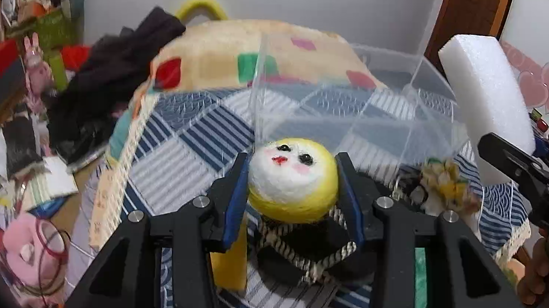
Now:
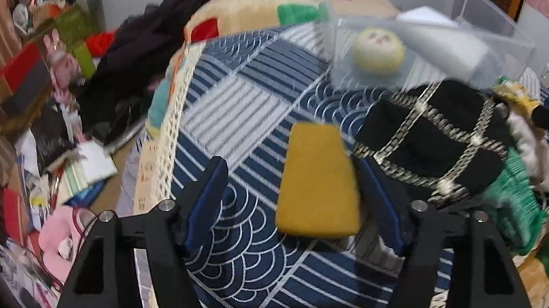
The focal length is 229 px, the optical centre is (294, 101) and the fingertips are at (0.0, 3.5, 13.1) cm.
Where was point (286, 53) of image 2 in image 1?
[222, 121]
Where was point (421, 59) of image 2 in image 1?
[353, 134]
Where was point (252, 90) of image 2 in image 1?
[188, 155]
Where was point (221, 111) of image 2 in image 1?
[160, 171]
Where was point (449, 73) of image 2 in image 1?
[379, 149]
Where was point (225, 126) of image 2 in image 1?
[162, 185]
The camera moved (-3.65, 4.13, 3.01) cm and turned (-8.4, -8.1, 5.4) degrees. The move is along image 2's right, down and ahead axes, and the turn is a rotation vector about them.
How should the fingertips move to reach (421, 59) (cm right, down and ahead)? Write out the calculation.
In image 1: (353, 134)
Lens distortion: too large to triangulate
Depth ≈ 17.3 cm
Right of the camera ≈ 11.0 cm
Down from the camera ≈ -3.7 cm
From the fingertips = (right, down, depth) - fingertips = (11.0, -3.7, 17.3) - (0.0, 3.5, 13.1) = (11.0, -7.2, 4.2) cm
Between the fingers? no
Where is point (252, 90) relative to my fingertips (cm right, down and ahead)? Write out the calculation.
In image 1: (188, 155)
Lens distortion: too large to triangulate
Depth ≈ 20.1 cm
Right of the camera = (x - centre x) × depth / focal length = (252 - 294) × 20.1 / 229 = -3.7 cm
Down from the camera = (y - centre y) × depth / focal length = (90 - 101) × 20.1 / 229 = -1.0 cm
From the fingertips = (right, down, depth) - fingertips = (-3.7, -1.0, 20.1) - (0.0, 3.5, 13.1) = (-3.7, -4.5, 7.0) cm
Between the fingers? no
